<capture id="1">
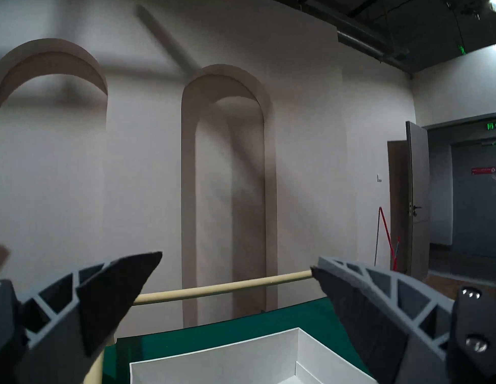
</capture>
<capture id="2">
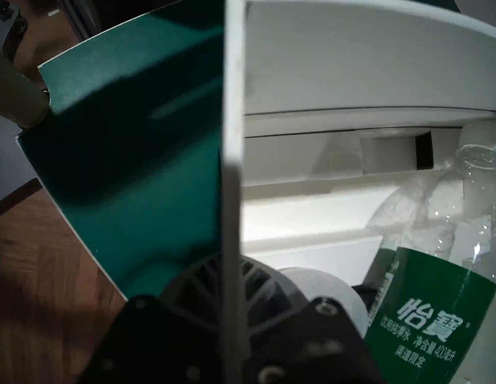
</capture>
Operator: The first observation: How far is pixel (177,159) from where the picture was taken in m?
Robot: Looks like 1.7 m.
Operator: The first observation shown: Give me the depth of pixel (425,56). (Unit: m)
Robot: 3.7 m.
